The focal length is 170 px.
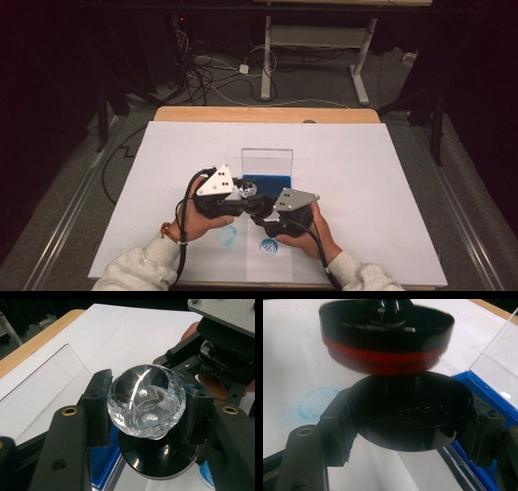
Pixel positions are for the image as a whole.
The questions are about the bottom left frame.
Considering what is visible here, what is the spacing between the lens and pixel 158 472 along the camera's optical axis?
0.099 m

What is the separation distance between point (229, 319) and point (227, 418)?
0.209 ft

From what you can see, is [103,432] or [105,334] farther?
[105,334]

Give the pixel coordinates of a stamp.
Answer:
[147, 399]

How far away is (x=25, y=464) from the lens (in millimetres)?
65

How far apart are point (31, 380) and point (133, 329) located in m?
0.298

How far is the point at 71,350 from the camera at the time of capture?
9.78 inches

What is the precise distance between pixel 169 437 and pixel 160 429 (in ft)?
0.077

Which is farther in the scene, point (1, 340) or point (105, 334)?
point (1, 340)

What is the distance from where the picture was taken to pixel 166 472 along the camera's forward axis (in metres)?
0.099

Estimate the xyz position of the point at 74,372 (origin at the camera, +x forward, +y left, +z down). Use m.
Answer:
(0.256, 0.078, -0.033)

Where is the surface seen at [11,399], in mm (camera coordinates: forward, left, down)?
(190, 126, 5)

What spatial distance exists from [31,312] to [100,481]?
2182mm

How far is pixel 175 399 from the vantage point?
8.4 centimetres

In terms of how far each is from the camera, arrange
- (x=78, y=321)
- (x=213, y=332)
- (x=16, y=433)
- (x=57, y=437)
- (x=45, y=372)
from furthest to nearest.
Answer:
(x=78, y=321)
(x=45, y=372)
(x=16, y=433)
(x=213, y=332)
(x=57, y=437)

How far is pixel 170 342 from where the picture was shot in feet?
1.238

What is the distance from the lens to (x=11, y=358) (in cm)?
44.1

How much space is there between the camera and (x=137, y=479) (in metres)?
0.202
